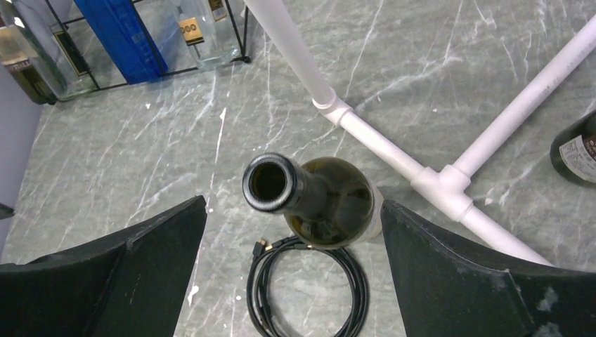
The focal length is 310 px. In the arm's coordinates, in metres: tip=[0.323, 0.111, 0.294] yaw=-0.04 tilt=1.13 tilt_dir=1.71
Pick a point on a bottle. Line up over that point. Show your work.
Bottle: pixel (327, 200)
Going straight down, the gripper lands at: (291, 205)
Offset right in the picture ≈ 0.003 m
Offset up in the picture ≈ 0.009 m
Picture right, in the arm's axes = (cos(yaw), sin(yaw)) = (cos(-0.04), sin(-0.04)) = (0.999, -0.040)
Picture up, in the arm's axes = (-sin(yaw), cos(yaw)) = (0.040, 0.999)
Move = offset right × picture right + offset up × picture up = 0.003 × (0.999, -0.040) + 0.009 × (0.040, 0.999) = (0.003, 0.009) m
Goal = tip + move = (0.323, 0.111) + (0.003, 0.009) = (0.326, 0.120) m
Length of the move = √(0.003² + 0.009²) = 0.009 m
Lined up to begin with (within 0.02 m)? 0.009 < 0.02, so yes
